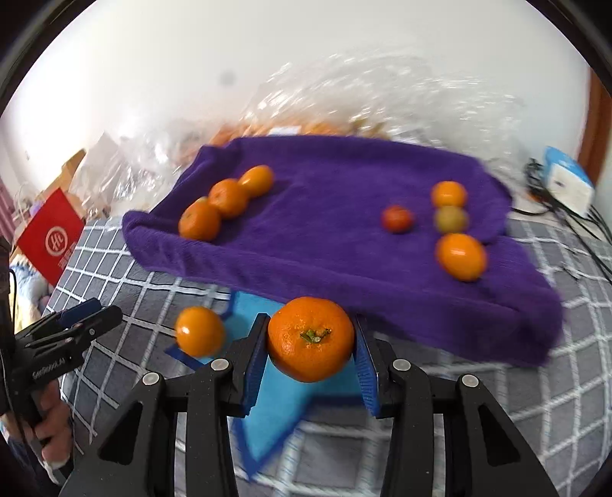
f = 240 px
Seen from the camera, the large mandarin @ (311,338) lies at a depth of 92 mm.
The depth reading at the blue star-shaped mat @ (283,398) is 120 mm.
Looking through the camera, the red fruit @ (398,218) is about 177 mm away.
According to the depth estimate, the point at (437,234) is 179 mm from the camera.
